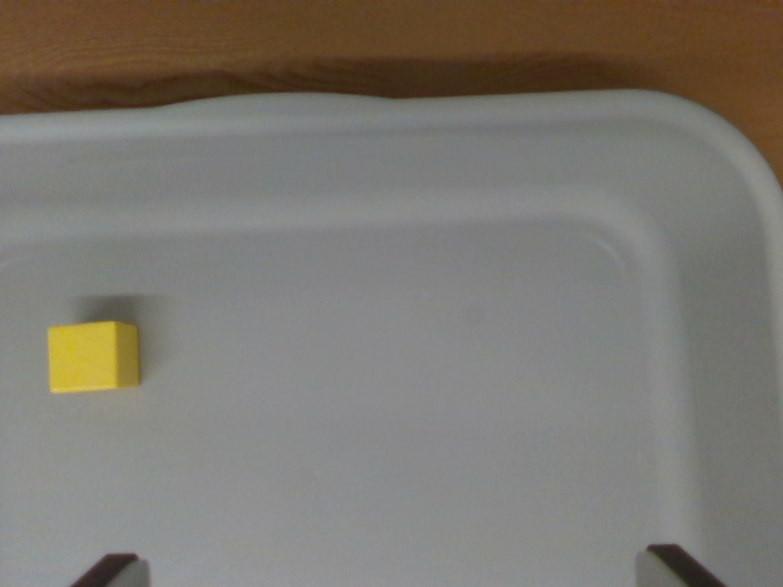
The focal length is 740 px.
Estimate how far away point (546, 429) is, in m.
0.531
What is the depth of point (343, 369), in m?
0.534
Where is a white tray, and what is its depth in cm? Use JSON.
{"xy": [458, 336], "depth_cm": 53.7}
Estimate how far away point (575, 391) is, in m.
0.534
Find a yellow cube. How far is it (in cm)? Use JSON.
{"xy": [93, 357], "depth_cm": 48.7}
